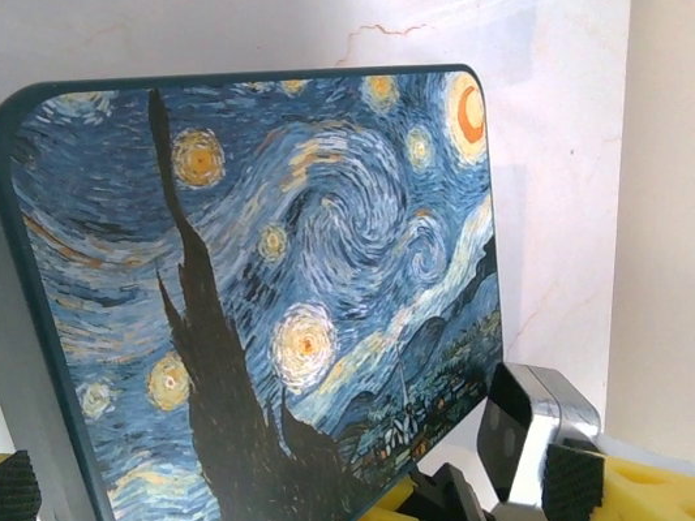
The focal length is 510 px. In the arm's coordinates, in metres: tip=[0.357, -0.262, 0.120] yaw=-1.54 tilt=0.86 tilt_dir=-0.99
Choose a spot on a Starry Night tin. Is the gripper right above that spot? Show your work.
Starry Night tin: at (227, 276)
Spot straight below the gripper: (220, 452)
Error right in the image ~ 0.002 m
Error up in the image ~ 0.037 m
Image right, in the arm's axes = (cos(yaw), sin(yaw)) = (cos(-1.54), sin(-1.54)) = (0.031, -1.000)
Image up, in the arm's axes = (-sin(yaw), cos(yaw)) = (1.000, 0.031)
Move = error right * image right + error up * image up = 0.002 * (0.031, -1.000) + 0.037 * (1.000, 0.031) = (0.037, -0.001) m
Target = tip + move = (0.357, -0.262) + (0.037, -0.001) = (0.394, -0.263) m
Length of the move = sqrt(0.037**2 + (-0.001)**2) = 0.037 m
Lined up (within 0.02 m)? 0.037 >= 0.02, so no
